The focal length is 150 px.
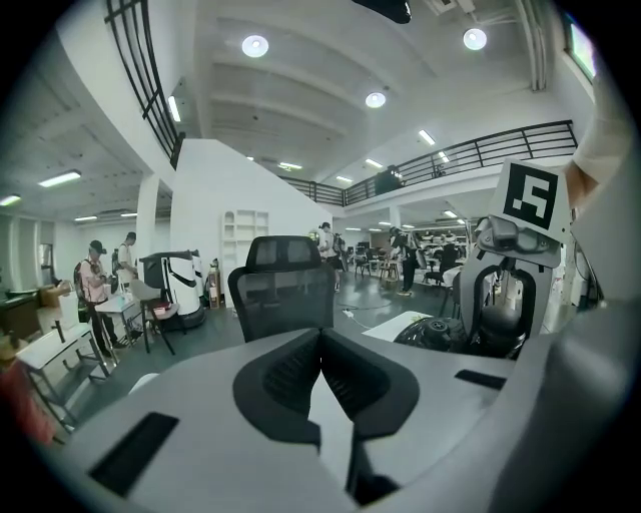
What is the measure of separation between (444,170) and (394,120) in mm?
3256

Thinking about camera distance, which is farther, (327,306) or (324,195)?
(324,195)

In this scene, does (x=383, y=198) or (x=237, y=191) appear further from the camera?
(x=383, y=198)

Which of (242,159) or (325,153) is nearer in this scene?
(242,159)

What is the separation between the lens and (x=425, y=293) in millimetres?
3556

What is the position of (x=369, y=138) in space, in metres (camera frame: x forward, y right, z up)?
(5.694, 2.230, 5.094)

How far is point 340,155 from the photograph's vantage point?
677.4 cm

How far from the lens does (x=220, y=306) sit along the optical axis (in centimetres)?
287.5

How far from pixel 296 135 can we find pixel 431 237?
6.879 metres

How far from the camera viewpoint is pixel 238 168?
3279 mm

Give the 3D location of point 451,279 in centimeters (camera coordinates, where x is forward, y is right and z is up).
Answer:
(182.8, 196.5, -39.9)

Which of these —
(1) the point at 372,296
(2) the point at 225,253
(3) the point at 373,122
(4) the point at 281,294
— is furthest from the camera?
(3) the point at 373,122

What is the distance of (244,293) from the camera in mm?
664

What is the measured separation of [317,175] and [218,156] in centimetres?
557.7

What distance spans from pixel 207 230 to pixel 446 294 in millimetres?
4884

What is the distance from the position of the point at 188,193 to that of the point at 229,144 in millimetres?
4807

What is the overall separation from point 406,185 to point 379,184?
1233 mm

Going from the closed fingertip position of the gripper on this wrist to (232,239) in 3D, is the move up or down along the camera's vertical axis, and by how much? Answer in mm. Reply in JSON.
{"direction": "up", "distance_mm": 332}

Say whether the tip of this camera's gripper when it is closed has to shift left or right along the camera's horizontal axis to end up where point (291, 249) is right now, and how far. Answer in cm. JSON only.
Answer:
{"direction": "left", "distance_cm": 14.6}

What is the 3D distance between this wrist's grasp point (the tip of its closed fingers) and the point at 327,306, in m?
0.732

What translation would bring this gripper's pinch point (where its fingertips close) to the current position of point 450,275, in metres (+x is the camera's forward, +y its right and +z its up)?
(1.744, 1.957, -0.289)

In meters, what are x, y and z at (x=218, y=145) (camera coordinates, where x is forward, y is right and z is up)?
(2.988, -2.566, 2.730)

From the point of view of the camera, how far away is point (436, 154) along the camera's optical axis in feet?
12.368

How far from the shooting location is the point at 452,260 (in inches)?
129.34

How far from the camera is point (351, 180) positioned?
24.283ft

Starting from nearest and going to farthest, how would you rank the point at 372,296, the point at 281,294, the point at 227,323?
the point at 281,294
the point at 227,323
the point at 372,296

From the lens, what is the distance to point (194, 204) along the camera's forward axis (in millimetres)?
2817
